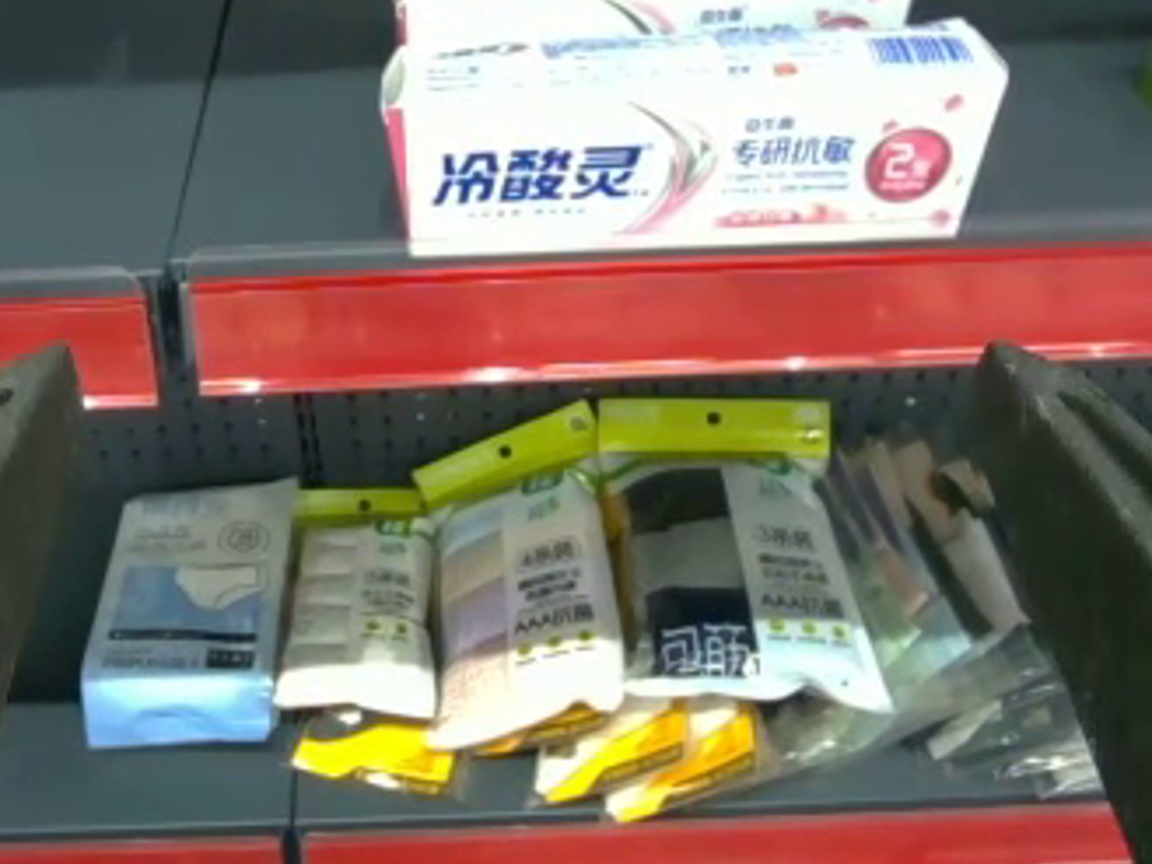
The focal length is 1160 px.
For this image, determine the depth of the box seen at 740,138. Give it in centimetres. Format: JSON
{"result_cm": 34.8}

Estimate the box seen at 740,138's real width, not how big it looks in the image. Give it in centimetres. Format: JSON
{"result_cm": 6.3}

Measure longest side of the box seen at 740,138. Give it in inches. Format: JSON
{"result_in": 7.1}

